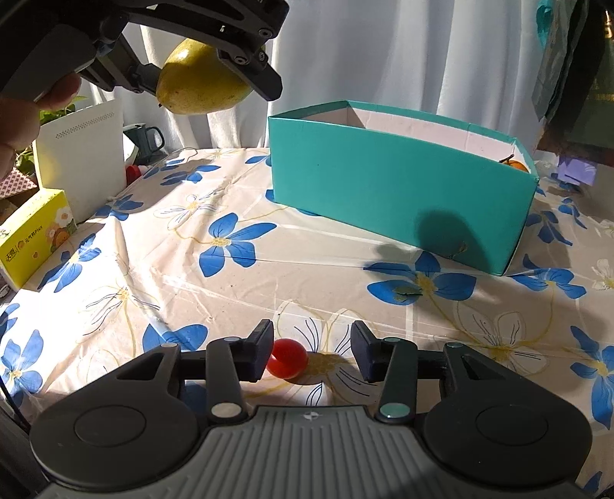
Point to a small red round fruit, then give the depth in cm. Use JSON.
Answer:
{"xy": [288, 359], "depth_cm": 15.7}

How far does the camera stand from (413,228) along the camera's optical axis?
0.271 m

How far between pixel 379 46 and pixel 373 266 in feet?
1.487

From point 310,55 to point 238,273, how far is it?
1.426 feet

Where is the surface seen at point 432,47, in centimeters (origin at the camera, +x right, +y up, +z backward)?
(23.8, 41.0, -40.7)

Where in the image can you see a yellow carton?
[37,230]

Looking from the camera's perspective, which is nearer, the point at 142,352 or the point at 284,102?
the point at 142,352

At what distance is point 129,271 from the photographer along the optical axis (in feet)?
0.831

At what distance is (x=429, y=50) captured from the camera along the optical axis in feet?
1.351

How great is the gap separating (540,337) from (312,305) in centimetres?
20.1

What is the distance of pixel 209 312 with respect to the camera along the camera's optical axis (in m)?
0.216

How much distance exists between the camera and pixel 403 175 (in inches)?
9.70

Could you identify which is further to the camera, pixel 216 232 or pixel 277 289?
pixel 216 232

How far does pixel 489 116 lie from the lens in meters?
0.465

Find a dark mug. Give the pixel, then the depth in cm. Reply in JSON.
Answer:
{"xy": [143, 139], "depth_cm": 52.6}

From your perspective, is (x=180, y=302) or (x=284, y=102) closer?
(x=180, y=302)

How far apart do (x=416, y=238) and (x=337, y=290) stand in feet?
0.346

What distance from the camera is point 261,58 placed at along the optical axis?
0.386ft

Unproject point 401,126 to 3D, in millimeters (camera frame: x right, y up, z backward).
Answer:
(145, 209, -404)

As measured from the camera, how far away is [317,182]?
0.308m
